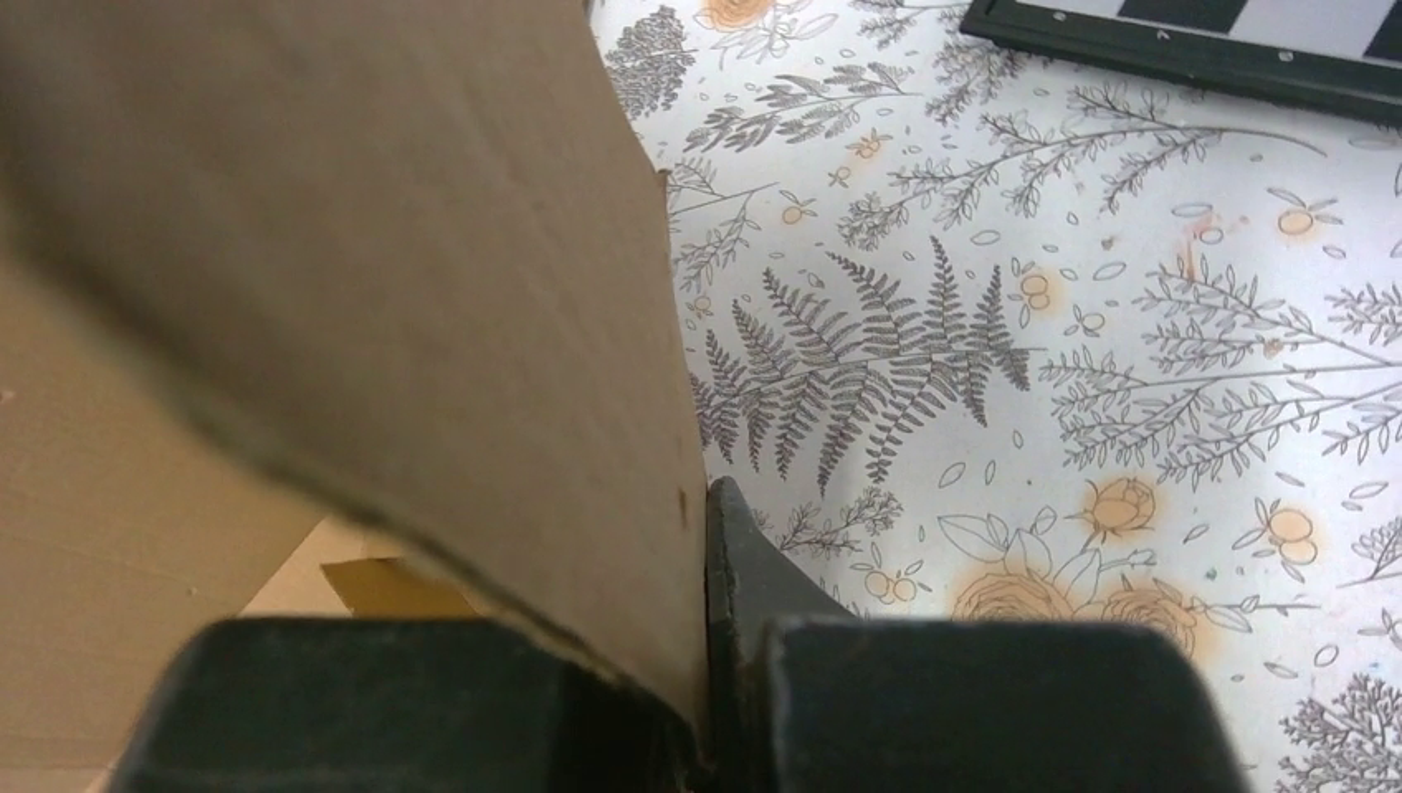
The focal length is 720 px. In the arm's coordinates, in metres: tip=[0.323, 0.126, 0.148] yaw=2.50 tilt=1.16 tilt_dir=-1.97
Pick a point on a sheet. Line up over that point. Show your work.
Sheet: pixel (1034, 265)
Spot straight below the gripper: (889, 524)
Offset right in the image ~ 0.061 m
Offset up in the image ~ 0.093 m
Image right, in the arm's axes = (cos(yaw), sin(yaw)) = (cos(2.50), sin(2.50)) = (-0.801, 0.598)
Image up, in the arm's axes = (-sin(yaw), cos(yaw)) = (-0.598, -0.801)
Move = offset right * image right + offset up * image up = 0.061 * (-0.801, 0.598) + 0.093 * (-0.598, -0.801) = (-0.104, -0.038) m
New position = tip + move = (0.323, 0.126) + (-0.104, -0.038) = (0.219, 0.088) m
Length of the move = sqrt((-0.104)**2 + (-0.038)**2) = 0.111 m
Lined up before the move (within 0.02 m)? 0.111 >= 0.02, so no
